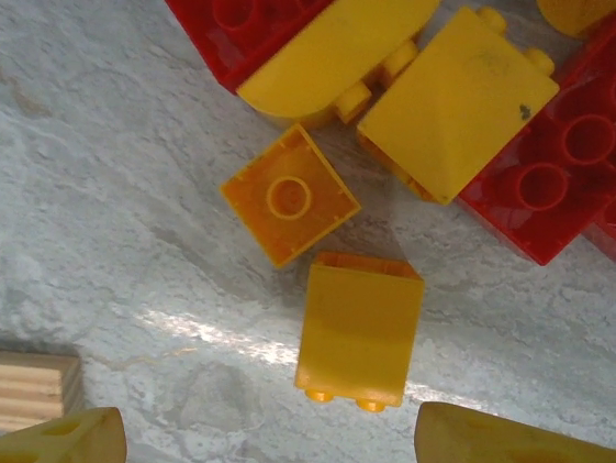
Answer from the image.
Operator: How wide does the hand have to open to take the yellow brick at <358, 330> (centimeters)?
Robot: 3.1 centimeters
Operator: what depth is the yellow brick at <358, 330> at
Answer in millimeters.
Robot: 122 millimeters
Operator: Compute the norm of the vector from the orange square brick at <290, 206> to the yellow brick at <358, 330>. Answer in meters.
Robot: 0.043 meters
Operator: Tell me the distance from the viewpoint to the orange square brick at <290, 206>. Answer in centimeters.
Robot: 13.4 centimeters
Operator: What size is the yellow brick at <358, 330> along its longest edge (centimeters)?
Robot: 4.6 centimeters
